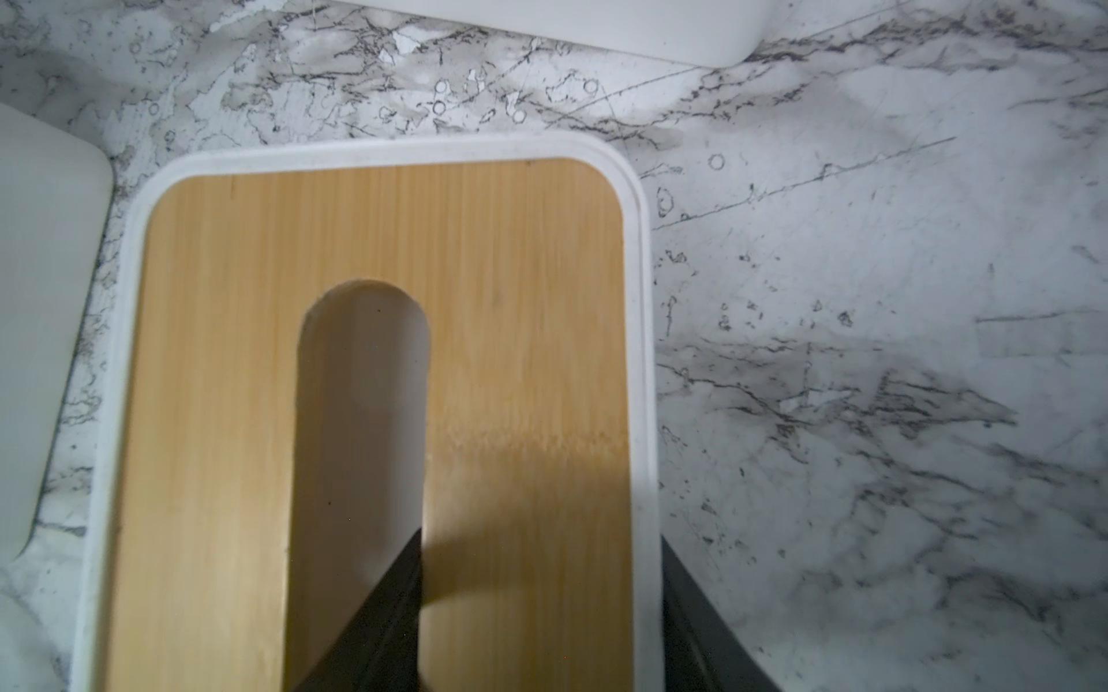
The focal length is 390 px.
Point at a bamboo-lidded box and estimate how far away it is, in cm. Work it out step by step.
Location: (459, 366)
Edges: (105, 416), (653, 411)
Size in the image = sqrt((653 - 105)^2 + (416 - 411)^2) = 548 px
True size ≈ 12.1 cm
Distance = focal length * true size / size in the image = 390 * 12.1 / 548 = 8.6 cm
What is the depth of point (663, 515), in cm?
13.5
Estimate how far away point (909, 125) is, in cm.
13.4
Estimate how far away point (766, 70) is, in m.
0.142
